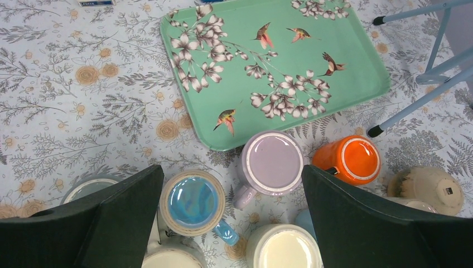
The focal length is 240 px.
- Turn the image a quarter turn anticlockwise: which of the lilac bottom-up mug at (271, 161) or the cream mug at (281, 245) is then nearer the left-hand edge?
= the lilac bottom-up mug
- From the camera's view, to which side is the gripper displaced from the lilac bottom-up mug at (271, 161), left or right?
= left
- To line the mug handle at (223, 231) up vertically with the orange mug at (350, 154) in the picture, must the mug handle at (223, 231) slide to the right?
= yes
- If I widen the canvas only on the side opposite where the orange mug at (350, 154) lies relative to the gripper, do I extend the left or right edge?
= left
